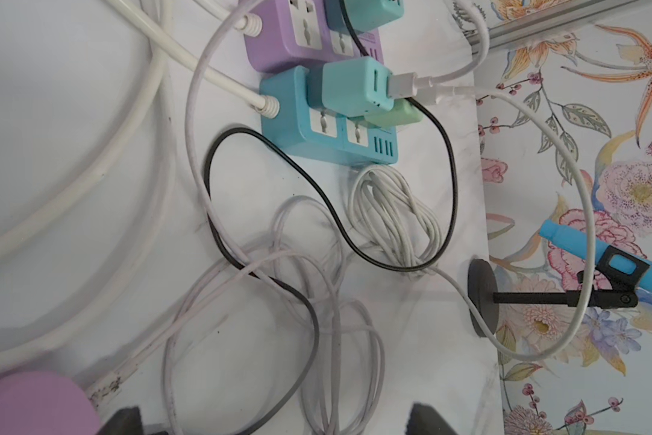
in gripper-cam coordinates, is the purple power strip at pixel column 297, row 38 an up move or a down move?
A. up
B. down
A.

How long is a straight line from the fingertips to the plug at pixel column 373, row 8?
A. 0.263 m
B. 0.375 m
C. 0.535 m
A.

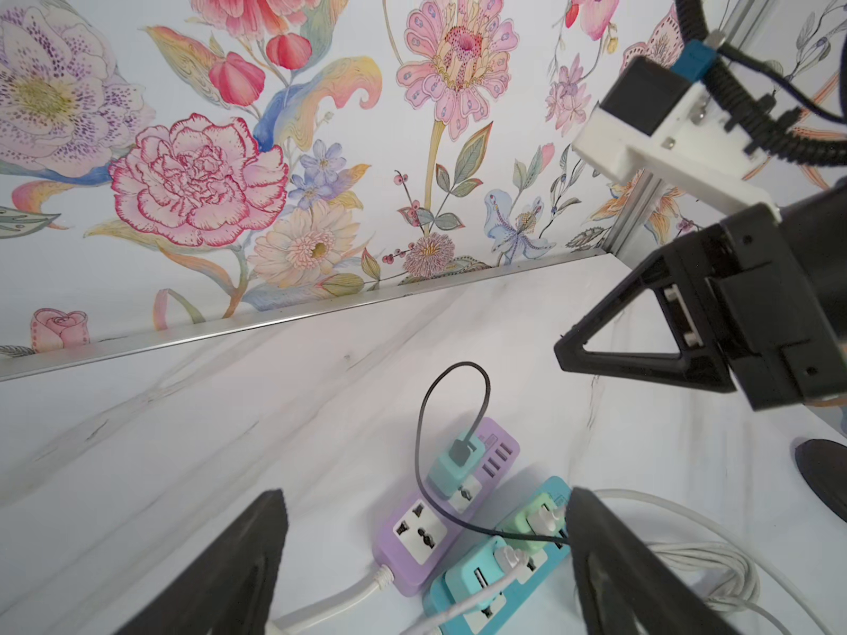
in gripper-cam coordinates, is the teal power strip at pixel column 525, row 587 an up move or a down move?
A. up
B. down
B.

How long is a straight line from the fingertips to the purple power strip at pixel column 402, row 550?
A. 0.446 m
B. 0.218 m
B.

